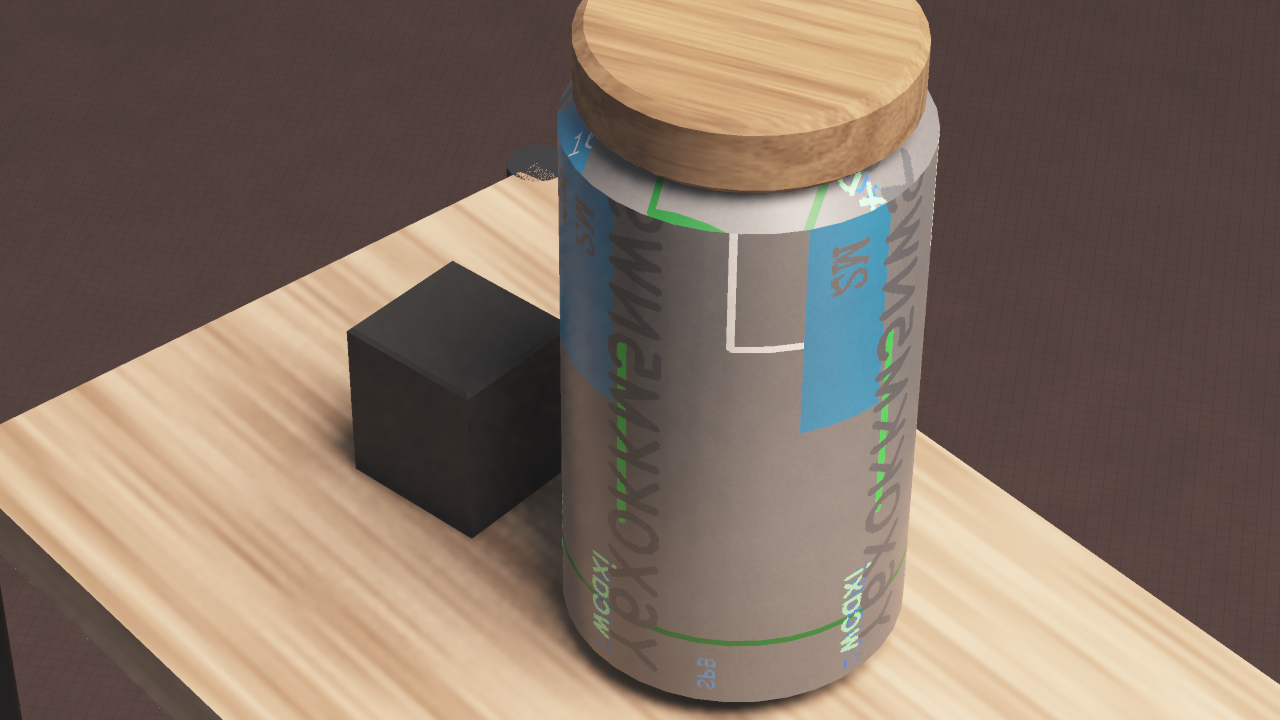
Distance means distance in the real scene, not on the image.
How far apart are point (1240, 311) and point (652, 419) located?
2.079 m

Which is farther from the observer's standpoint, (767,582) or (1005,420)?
(1005,420)

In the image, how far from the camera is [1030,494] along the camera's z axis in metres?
2.413

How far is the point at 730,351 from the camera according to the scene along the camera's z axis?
0.549 meters

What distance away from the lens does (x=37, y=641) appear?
2285mm

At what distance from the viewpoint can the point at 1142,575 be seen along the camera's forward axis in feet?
7.693

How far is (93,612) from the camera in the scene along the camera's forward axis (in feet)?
2.087

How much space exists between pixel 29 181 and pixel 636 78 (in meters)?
2.244

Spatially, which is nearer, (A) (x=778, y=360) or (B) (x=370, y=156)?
(A) (x=778, y=360)

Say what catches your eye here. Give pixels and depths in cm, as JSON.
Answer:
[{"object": "block", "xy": [457, 397], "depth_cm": 62.4}]

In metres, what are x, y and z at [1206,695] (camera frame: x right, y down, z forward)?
(0.108, 0.064, 0.613)

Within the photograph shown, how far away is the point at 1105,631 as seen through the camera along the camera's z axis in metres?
0.626

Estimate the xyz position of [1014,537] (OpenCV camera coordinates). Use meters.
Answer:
(0.075, 0.036, 0.647)

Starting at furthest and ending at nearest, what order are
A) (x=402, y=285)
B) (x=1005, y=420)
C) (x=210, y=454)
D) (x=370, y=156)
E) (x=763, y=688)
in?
(x=370, y=156) → (x=1005, y=420) → (x=402, y=285) → (x=210, y=454) → (x=763, y=688)

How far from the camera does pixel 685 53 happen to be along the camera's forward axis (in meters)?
0.539

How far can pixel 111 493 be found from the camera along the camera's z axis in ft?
2.153

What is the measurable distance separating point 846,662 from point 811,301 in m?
0.091

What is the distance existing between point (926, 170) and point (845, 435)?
5.1cm
